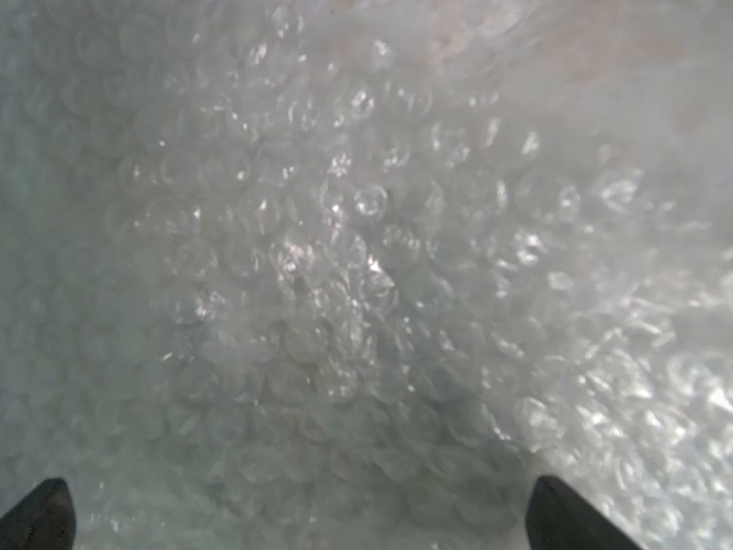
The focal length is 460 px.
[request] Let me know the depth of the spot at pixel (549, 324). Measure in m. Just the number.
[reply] 0.103
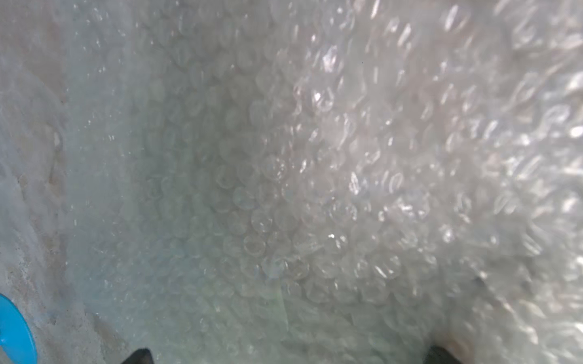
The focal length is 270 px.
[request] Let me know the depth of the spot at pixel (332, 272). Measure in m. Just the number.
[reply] 0.105
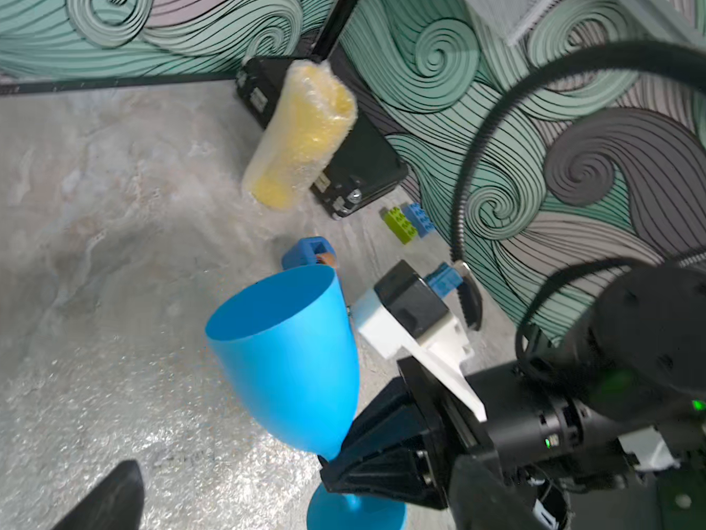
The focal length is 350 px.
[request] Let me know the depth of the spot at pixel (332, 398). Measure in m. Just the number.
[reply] 0.192
